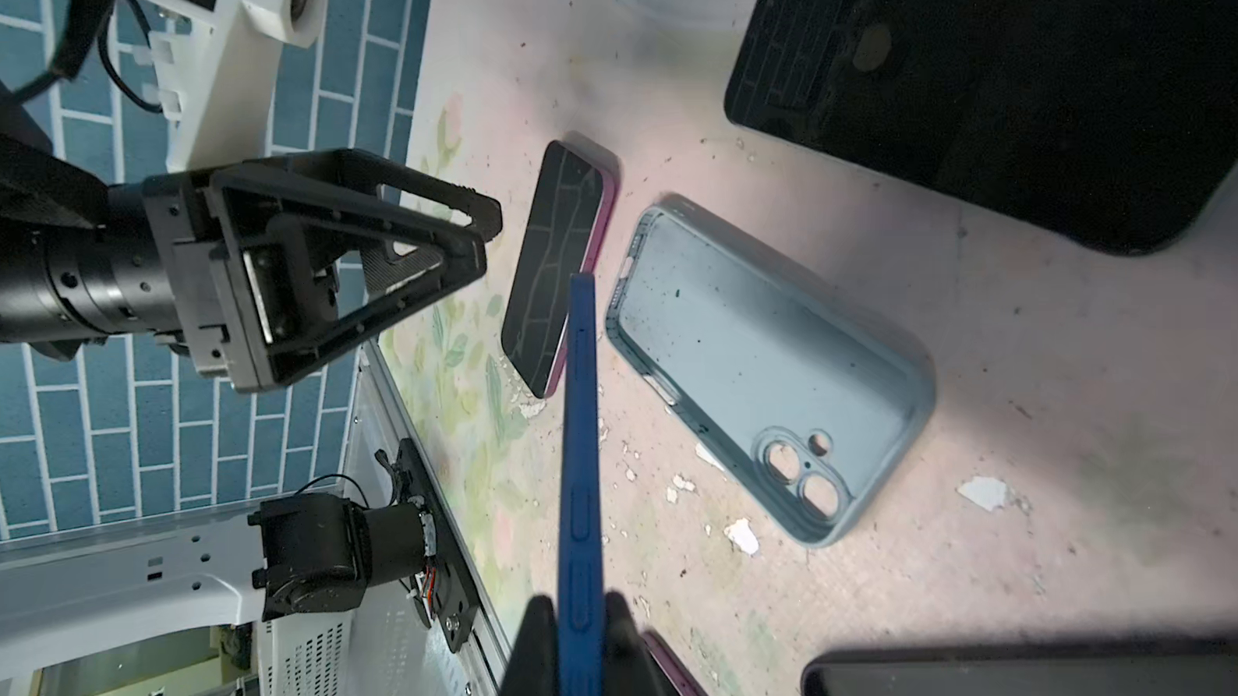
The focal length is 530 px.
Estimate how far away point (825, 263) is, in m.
0.199
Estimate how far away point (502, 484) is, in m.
0.405
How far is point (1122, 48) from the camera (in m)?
0.132
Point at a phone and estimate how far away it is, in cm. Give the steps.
Pixel: (565, 225)
Edges: (527, 384), (584, 154)
Size in the image = √((584 − 527)² + (384 − 154)²) = 237 px
True size ≈ 14.5 cm
Depth = focal length × true size ÷ size in the image = 530 × 14.5 ÷ 237 = 32.4 cm
